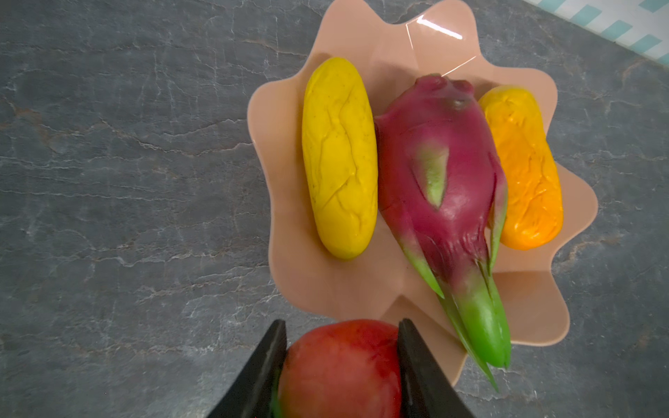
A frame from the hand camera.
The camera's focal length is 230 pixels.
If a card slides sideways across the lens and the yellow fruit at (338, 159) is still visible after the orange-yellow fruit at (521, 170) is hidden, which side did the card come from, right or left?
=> right
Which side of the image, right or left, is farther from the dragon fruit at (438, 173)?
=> left
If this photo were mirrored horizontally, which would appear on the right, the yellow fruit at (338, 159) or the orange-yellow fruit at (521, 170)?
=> the yellow fruit
